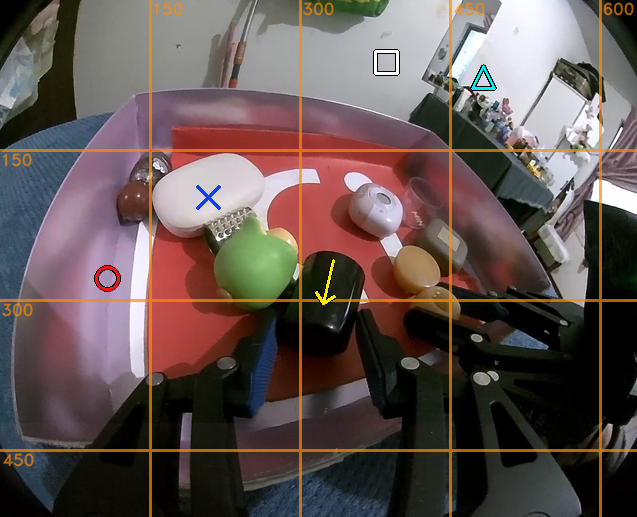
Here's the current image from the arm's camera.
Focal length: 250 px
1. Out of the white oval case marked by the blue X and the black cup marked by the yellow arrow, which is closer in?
the black cup
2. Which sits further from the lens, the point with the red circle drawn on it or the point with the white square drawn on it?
the point with the white square drawn on it
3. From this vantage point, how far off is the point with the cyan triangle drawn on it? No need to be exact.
about 1.02 meters
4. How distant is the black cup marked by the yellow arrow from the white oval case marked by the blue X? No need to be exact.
about 0.09 meters
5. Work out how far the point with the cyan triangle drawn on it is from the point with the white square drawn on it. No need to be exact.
about 0.80 meters
